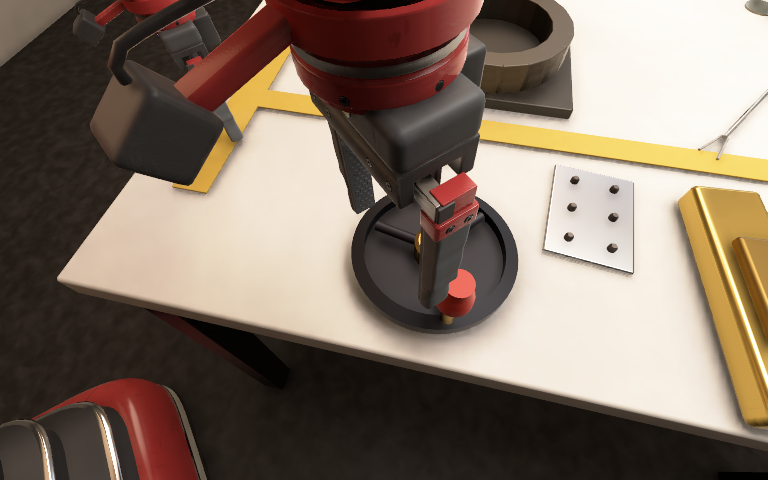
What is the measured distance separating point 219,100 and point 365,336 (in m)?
0.316

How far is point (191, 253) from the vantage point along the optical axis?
1.462ft

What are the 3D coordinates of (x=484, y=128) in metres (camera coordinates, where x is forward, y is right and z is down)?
(0.537, 0.144, -0.160)

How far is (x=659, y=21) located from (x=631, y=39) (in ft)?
0.287

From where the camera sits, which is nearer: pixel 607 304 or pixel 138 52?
pixel 607 304

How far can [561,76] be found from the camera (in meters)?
0.576

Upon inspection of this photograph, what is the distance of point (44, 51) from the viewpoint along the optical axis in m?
1.937

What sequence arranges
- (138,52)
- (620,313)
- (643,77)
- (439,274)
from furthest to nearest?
(138,52) > (643,77) > (620,313) > (439,274)

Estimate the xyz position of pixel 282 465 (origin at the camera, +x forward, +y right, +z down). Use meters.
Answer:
(0.969, -0.262, 0.582)

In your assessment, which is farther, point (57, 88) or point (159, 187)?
point (57, 88)

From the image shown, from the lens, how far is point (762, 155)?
1.673ft

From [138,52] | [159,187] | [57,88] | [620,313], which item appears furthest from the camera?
[138,52]

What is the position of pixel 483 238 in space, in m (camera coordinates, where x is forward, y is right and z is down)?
(0.434, 0.115, -0.002)

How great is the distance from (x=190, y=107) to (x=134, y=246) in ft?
1.418

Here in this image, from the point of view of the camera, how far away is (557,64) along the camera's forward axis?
1.820 feet

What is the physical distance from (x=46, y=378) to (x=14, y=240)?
0.580 m

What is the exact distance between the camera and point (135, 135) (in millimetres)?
95

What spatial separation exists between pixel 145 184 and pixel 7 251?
1297 mm

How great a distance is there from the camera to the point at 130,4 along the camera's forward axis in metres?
0.390

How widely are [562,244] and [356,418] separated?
810 mm

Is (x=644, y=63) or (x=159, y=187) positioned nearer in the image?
(x=159, y=187)

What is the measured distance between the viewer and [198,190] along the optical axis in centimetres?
48.7

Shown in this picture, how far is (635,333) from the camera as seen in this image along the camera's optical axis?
387 mm
